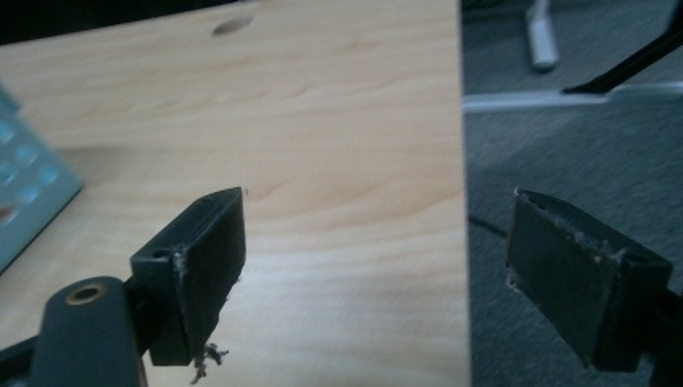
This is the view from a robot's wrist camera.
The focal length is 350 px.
(1) Between the surface at <640, 202> and the surface at <124, 66>, what's the distance?
Solution: around 1.136 m
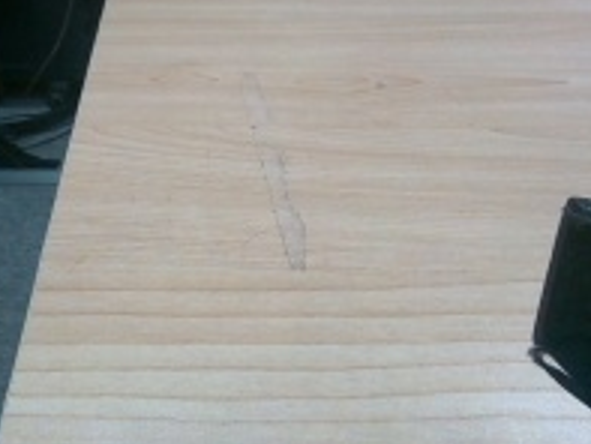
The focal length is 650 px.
(2) Between the surface at <535, 58> and the surface at <274, 199>, what's the distance?
Solution: around 0.180 m
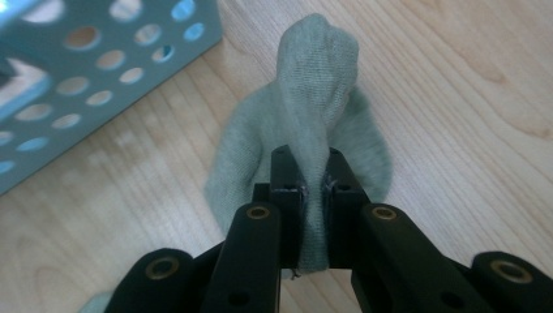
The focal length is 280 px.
(3) Between the surface at <480, 150> and the surface at <59, 175>, what's the distance?
Solution: around 0.197 m
